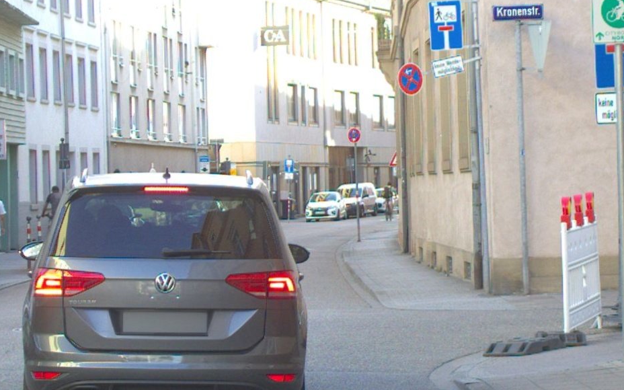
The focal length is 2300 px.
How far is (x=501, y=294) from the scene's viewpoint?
98.6 feet

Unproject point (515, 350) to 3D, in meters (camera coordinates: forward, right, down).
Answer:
(20.36, 1.79, 1.37)

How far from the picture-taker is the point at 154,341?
44.7 ft

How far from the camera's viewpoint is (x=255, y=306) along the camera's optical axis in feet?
44.9

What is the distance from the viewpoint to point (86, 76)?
73473 millimetres

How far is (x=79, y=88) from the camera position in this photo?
72936mm

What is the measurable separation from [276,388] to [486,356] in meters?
7.18

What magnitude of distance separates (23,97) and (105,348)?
48293 millimetres

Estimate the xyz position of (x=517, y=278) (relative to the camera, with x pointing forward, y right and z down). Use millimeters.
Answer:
(29636, 2638, 1068)

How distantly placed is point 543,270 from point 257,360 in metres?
16.2

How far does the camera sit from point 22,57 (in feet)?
200

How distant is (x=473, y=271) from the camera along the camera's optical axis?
115ft

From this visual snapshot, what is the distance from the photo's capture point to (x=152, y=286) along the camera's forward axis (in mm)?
13615

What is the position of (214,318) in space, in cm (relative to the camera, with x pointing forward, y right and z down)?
(1365, -58, 73)

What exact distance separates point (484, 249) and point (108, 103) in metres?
45.0

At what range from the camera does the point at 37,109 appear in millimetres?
63797
